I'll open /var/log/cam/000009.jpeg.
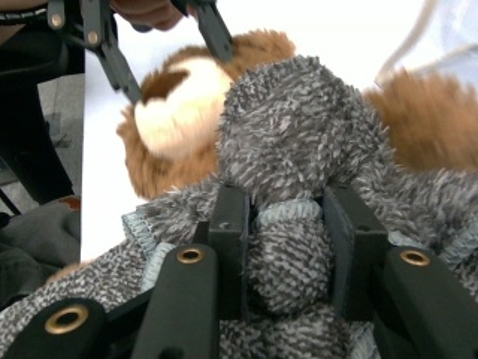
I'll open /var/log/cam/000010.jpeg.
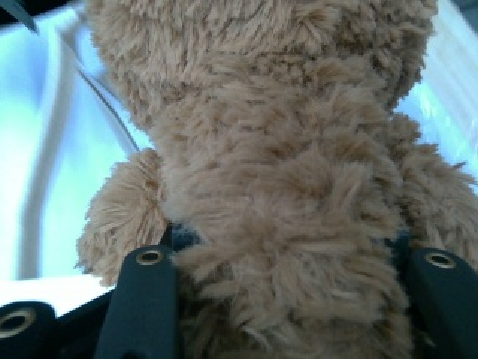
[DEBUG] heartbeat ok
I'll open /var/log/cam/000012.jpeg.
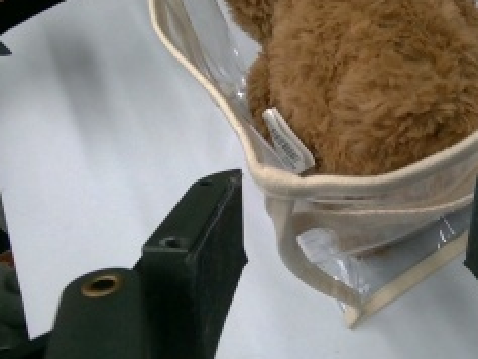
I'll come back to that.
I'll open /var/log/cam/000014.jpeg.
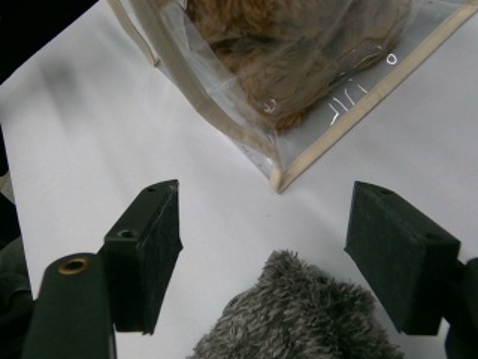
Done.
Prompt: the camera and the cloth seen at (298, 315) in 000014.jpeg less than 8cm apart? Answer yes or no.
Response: No

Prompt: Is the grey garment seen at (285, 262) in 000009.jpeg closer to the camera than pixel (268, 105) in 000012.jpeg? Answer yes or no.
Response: Yes

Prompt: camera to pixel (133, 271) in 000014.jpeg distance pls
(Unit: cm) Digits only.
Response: 7.0

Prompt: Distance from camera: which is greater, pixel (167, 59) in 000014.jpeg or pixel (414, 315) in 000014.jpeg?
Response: pixel (167, 59) in 000014.jpeg

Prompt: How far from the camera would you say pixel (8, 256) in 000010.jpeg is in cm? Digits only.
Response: 33.5

